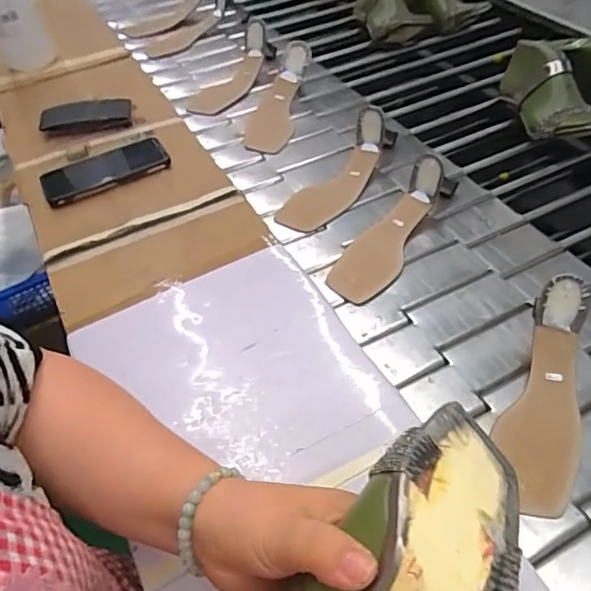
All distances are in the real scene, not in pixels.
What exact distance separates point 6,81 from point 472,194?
32.27 inches

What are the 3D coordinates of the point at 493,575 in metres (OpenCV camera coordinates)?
(0.092, 0.130, 0.227)

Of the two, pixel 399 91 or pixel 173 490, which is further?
pixel 399 91

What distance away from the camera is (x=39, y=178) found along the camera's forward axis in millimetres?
726

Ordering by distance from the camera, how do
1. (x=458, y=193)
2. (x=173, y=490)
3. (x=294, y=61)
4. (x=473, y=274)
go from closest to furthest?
(x=173, y=490), (x=473, y=274), (x=458, y=193), (x=294, y=61)

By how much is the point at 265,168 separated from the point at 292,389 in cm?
43.3

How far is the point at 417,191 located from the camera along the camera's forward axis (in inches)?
26.44

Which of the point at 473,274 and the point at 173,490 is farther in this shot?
the point at 473,274

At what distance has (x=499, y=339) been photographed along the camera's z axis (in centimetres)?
53.6

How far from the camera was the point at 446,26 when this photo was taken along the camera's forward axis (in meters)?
1.041

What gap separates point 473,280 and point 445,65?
0.587 metres

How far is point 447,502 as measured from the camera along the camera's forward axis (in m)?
0.239

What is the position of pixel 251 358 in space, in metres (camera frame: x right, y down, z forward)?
(-0.042, 0.062, 0.499)

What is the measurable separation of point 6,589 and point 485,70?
3.363ft

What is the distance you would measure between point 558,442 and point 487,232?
297 millimetres

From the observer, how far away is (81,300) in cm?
57.9

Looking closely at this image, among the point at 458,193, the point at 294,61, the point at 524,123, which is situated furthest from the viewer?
the point at 294,61

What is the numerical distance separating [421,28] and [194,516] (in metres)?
1.008

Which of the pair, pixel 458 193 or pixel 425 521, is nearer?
pixel 425 521

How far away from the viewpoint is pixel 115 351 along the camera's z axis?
1.687 ft

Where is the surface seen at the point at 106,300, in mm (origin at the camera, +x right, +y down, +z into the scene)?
(-201, 6, 569)

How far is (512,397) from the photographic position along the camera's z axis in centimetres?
48.5

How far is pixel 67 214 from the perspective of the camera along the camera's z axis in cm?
70.5
